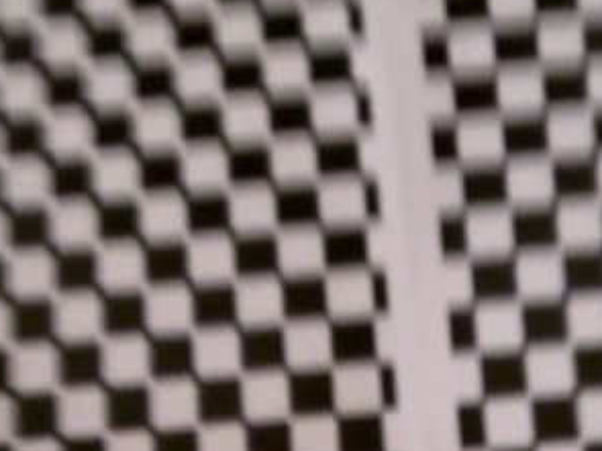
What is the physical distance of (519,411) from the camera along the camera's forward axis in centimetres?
10.6

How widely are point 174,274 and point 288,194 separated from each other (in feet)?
0.073

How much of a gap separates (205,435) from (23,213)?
4.6 centimetres

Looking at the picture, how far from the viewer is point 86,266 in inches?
4.65

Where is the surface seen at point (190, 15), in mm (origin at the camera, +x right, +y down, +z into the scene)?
(-18, -34, 119)

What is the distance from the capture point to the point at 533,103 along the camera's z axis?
0.109 m

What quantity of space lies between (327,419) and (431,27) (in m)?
0.064

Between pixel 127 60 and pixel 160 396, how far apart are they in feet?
0.179

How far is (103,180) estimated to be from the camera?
118 millimetres

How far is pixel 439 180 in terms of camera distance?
4.34 inches

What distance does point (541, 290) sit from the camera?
0.107m

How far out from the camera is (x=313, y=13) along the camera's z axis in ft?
0.376

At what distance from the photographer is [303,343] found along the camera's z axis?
0.112 meters

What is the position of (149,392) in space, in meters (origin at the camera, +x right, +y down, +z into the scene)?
(-0.023, 0.026, 0.114)

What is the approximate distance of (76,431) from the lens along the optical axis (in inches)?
4.52

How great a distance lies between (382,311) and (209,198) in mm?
33

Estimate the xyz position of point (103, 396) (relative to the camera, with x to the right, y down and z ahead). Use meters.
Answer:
(-0.031, 0.027, 0.115)
